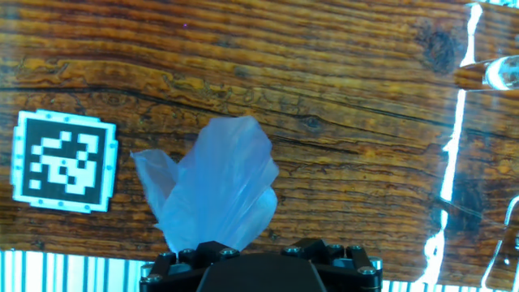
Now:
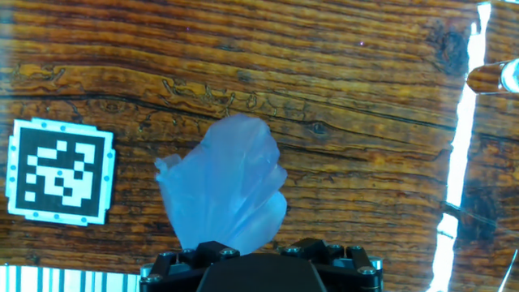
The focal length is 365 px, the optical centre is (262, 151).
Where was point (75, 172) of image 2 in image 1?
[79, 161]
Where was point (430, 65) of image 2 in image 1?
[419, 63]
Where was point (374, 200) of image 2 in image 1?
[365, 191]
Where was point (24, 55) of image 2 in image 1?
[29, 49]
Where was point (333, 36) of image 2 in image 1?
[326, 35]
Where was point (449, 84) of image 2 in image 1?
[437, 81]
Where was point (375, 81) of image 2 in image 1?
[367, 78]
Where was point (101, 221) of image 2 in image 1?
[104, 209]
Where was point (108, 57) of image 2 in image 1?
[109, 52]
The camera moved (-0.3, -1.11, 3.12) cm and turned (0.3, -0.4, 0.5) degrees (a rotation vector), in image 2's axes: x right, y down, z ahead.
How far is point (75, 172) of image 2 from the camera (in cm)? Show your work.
In image 1: (79, 161)
Lens distortion: small
Corrected for the turn = (79, 161) rotated by (-0.3, 0.4, -0.5) degrees = (82, 164)
Shift in y = 164 - 172 = -8 px, too small to triangulate
Estimated depth ≈ 68.3 cm
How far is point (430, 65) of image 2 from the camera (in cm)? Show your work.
In image 1: (419, 63)
Lens distortion: small
Corrected for the turn = (419, 63) rotated by (-0.3, 0.4, -0.5) degrees = (421, 63)
Shift in x = 421 - 430 = -9 px, too small to triangulate
Estimated depth ≈ 71.5 cm
